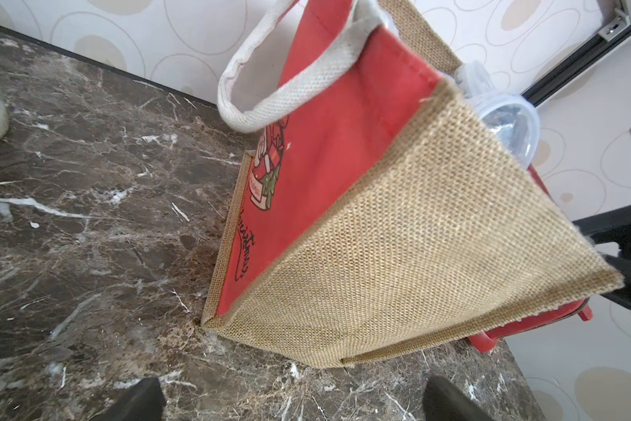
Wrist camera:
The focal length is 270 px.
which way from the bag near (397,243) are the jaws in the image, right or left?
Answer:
left
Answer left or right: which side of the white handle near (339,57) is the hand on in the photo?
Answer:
left
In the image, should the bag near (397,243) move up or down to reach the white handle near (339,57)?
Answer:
up
